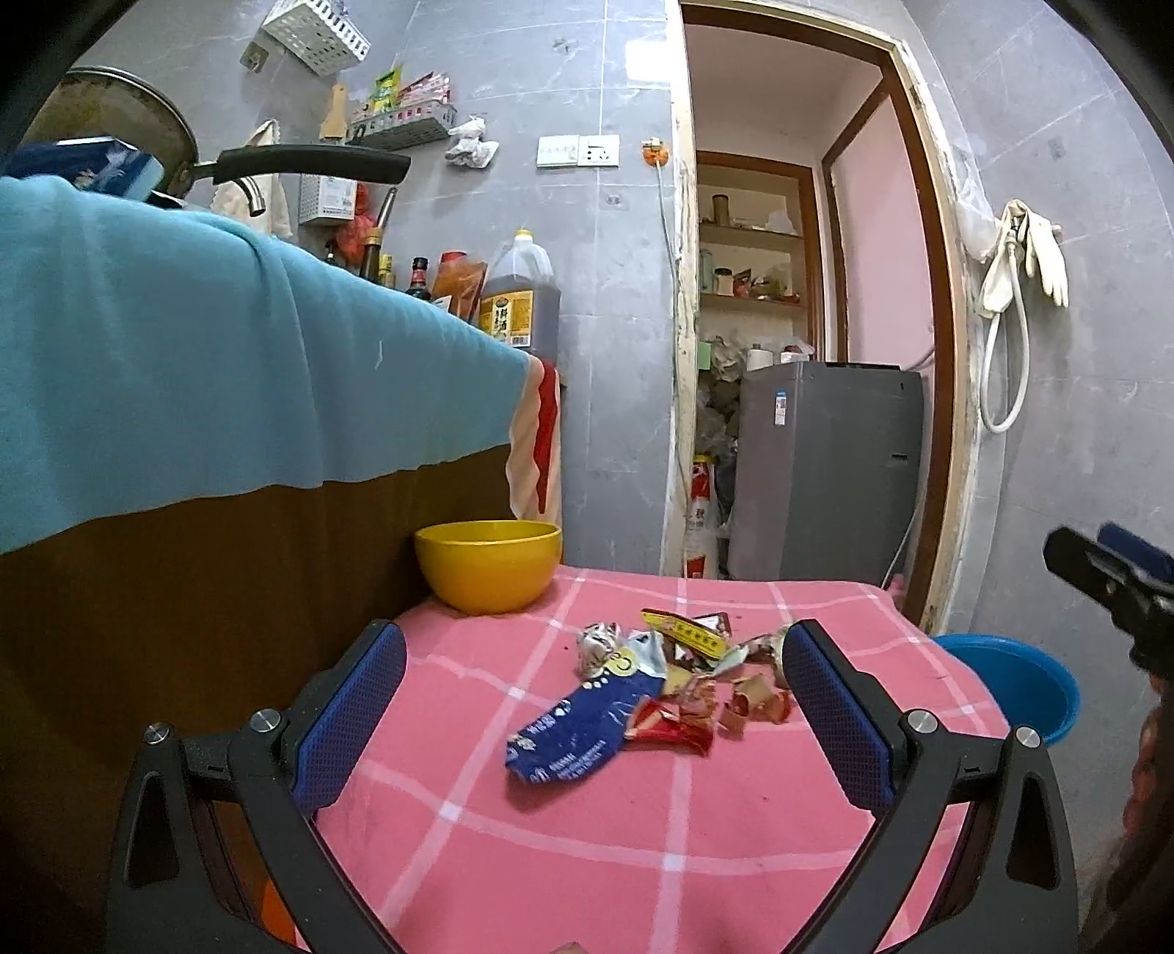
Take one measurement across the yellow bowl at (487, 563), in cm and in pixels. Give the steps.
True size ≈ 12.1 cm
Edge pixels: (422, 572), (560, 562)
Size in pixels = √((560 − 422)² + (572 − 562)²) = 138 px
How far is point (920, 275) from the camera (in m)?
1.06
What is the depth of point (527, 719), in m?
0.24
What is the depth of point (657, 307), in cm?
79.6
